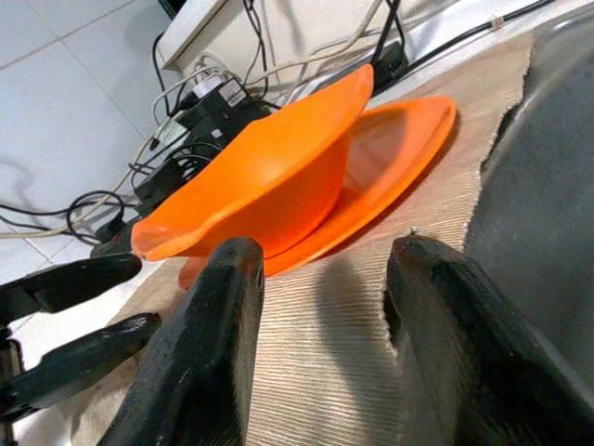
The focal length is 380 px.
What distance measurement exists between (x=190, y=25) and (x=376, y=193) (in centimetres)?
56.4

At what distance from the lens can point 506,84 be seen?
0.226 m

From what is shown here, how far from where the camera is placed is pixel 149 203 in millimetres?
513

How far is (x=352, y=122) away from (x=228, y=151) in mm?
173

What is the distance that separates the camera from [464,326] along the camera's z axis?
0.065 metres

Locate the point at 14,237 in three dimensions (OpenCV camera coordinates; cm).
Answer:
(-48.1, 3.3, 62.9)

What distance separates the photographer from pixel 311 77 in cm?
54.9

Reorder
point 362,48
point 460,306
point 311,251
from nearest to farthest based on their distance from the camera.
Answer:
point 460,306, point 311,251, point 362,48

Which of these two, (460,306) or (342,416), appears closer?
(460,306)

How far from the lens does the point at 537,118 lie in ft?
0.712

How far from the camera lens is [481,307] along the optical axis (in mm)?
65

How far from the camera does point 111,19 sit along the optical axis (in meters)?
0.713

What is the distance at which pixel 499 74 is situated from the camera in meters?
0.239

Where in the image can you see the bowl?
(268,177)

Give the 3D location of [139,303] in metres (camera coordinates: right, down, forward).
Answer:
(-0.132, 0.072, 0.311)

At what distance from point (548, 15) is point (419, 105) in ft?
0.506

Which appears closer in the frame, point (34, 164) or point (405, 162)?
point (405, 162)

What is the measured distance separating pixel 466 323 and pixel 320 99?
24.1 centimetres
